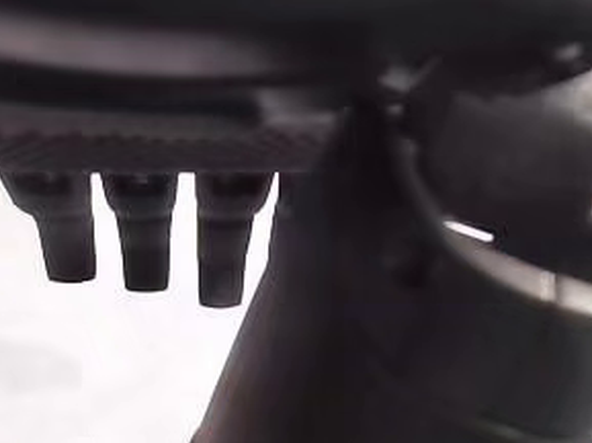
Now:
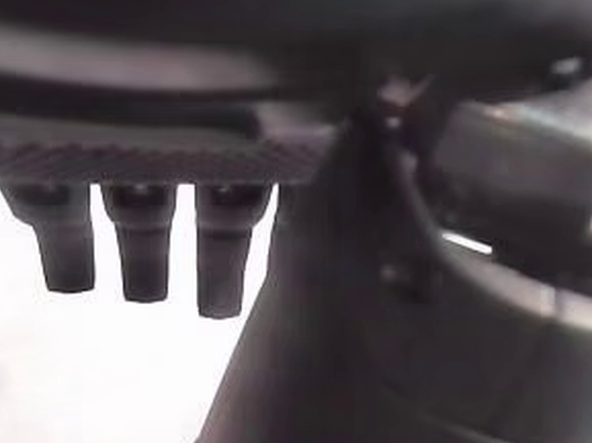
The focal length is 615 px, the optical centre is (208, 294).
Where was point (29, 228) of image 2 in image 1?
moved
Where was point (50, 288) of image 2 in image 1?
moved
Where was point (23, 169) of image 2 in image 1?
moved
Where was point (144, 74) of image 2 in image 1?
moved
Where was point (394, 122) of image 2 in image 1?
on the gripper
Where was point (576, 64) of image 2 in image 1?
on the gripper
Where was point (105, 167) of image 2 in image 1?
on the gripper
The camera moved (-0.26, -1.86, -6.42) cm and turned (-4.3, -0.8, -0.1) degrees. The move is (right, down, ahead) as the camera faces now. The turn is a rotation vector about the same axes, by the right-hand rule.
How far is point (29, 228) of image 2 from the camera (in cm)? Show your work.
Match in image 1: it moved, so can't triangulate
Estimated depth ~ 5.7 cm
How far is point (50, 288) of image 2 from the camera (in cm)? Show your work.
Match in image 1: it moved, so can't triangulate
Estimated depth ~ 5.9 cm
